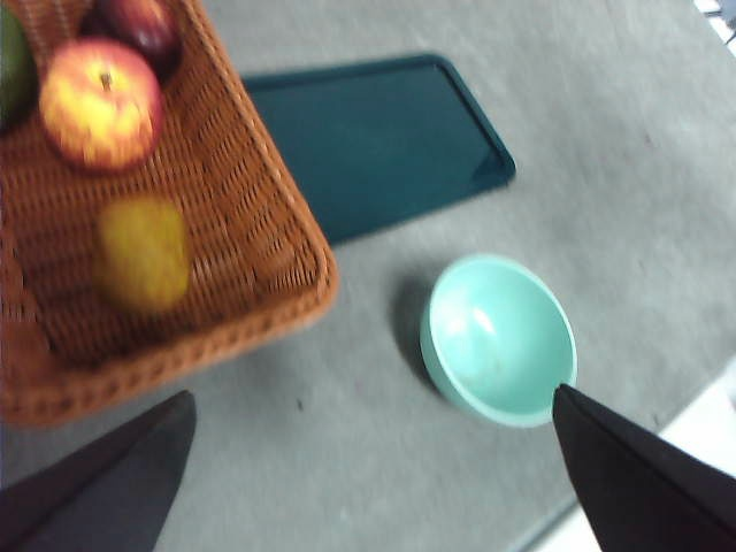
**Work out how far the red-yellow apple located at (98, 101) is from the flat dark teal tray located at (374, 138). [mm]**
234 mm.

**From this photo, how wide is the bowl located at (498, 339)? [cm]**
12.5 cm.

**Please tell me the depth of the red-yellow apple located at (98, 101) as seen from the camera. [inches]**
11.8 in.

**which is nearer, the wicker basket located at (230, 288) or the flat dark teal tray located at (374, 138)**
The wicker basket.

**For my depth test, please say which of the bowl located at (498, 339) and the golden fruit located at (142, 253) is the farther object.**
The bowl.

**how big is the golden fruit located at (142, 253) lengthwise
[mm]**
68 mm.

